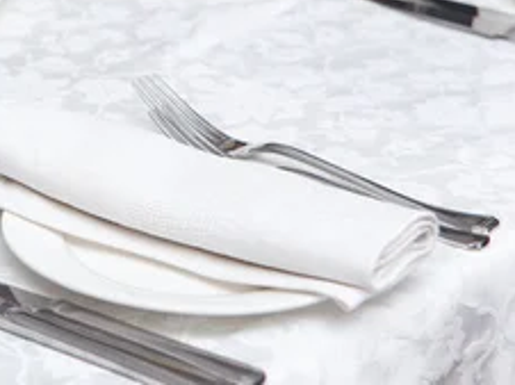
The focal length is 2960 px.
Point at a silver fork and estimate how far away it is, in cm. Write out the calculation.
Position in the image: (288, 153)
Edge pixels: (137, 89), (484, 235)
Size in pixels = √((484 - 137)² + (235 - 89)²) = 376 px
Actual size ≈ 16.5 cm
Depth = focal length · actual size / size in pixels = 2960 · 16.5 / 376 = 129.9 cm
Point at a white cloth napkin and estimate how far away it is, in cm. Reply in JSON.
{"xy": [194, 208], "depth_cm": 118.0}
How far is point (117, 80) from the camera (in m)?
1.40
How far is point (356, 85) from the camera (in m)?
1.39
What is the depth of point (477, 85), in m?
1.39
